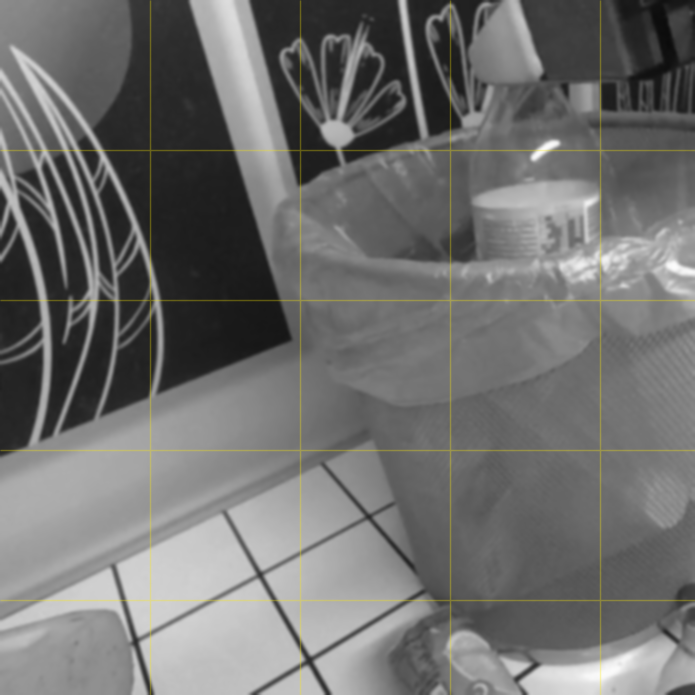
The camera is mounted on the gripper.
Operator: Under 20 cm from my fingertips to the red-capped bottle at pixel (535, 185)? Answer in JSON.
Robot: {"estimate": false}
